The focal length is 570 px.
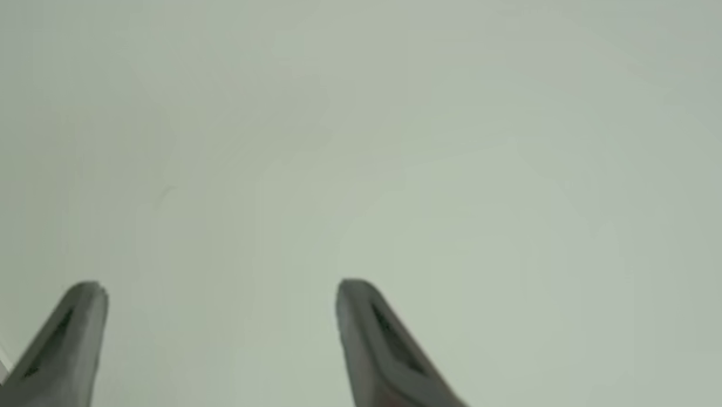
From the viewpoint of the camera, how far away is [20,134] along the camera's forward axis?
22.89 inches

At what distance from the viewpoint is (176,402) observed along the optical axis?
0.752 m

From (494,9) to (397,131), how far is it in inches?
5.90

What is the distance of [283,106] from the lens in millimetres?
634

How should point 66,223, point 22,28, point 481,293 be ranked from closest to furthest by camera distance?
point 22,28 < point 66,223 < point 481,293

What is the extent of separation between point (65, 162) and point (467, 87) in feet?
1.484

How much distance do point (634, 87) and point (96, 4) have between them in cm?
57.4

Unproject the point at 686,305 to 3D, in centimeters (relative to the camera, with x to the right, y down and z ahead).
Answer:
(40.1, 13.2, 82.5)

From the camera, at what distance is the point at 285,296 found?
72.0 centimetres

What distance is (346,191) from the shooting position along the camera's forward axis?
685 mm

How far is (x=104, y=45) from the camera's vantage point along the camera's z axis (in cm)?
57.0

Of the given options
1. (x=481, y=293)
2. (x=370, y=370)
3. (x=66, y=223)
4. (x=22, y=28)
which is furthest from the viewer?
(x=481, y=293)

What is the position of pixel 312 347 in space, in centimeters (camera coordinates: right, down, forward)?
(-6.2, 19.1, 75.5)

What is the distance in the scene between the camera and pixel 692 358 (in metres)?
0.859

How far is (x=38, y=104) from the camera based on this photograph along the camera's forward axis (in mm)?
575

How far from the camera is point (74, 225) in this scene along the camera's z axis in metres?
0.632

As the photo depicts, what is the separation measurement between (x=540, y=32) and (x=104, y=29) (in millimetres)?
450

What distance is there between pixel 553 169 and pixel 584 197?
0.055 metres

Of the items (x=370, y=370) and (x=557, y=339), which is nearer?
(x=370, y=370)

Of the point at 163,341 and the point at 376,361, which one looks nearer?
the point at 376,361

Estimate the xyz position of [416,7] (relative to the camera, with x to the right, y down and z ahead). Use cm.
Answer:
(5.2, -19.7, 62.7)

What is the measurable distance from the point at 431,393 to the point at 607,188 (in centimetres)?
71.3

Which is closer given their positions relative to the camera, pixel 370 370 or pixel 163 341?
pixel 370 370
